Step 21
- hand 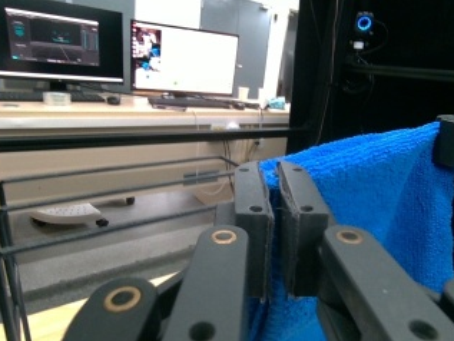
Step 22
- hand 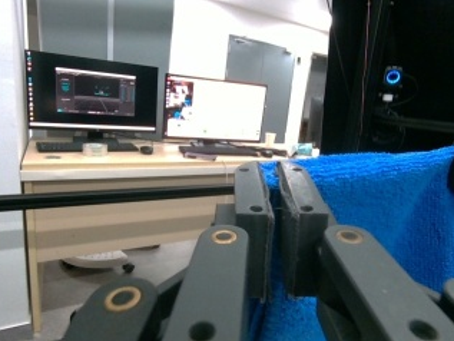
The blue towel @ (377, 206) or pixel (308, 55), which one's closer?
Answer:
blue towel @ (377, 206)
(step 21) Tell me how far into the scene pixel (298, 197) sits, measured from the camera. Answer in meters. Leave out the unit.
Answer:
0.08
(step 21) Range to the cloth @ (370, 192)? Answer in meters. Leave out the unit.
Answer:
0.15
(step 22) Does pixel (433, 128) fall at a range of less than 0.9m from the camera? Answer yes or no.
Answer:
no
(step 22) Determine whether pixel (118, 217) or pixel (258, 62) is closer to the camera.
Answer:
pixel (118, 217)
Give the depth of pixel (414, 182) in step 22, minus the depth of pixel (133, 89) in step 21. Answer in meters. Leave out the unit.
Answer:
-1.55
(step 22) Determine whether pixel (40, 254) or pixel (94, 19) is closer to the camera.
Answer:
pixel (40, 254)
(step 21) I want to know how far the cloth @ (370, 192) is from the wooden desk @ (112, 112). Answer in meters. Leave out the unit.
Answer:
1.32
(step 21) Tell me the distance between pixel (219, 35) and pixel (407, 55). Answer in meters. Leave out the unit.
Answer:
0.99
